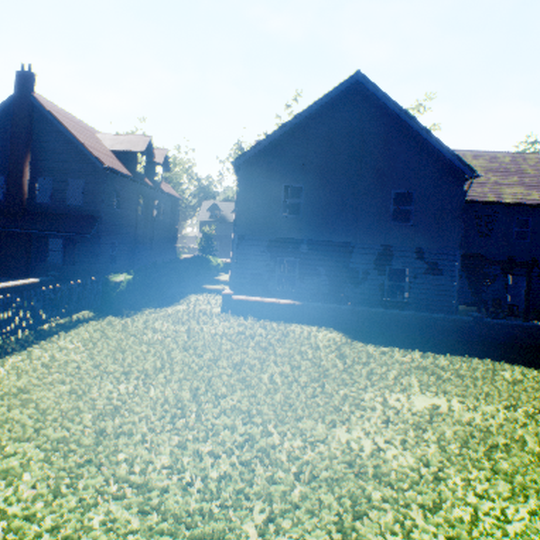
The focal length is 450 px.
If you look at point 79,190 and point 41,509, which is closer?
point 41,509

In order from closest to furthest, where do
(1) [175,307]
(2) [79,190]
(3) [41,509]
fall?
(3) [41,509]
(1) [175,307]
(2) [79,190]

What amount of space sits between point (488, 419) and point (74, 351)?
9.67 m

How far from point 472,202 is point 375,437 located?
26143mm

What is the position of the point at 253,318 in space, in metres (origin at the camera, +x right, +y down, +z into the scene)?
(-0.78, 1.99, 19.23)

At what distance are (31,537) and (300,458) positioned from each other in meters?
3.92

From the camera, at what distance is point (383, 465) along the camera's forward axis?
7315mm

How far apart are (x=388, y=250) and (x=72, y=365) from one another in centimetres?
1540

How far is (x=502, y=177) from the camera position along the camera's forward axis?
3329 centimetres

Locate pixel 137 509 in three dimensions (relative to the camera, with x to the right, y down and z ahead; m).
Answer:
(-1.59, 2.82, 5.42)

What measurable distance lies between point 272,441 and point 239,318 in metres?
11.0

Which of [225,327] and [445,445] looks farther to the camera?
[225,327]

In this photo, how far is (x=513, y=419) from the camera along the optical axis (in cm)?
1031

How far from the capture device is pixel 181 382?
10004mm

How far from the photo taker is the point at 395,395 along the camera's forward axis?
11059 mm

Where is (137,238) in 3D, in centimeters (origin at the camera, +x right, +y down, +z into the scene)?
(-994, -242, 3271)

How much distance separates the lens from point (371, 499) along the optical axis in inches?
251

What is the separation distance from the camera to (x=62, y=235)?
23961 millimetres

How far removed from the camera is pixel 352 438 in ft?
27.0

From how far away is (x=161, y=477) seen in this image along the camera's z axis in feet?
20.2

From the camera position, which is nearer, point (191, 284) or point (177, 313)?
point (177, 313)

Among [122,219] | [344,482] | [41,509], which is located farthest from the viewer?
[122,219]

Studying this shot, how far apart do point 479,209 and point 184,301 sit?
21.0m
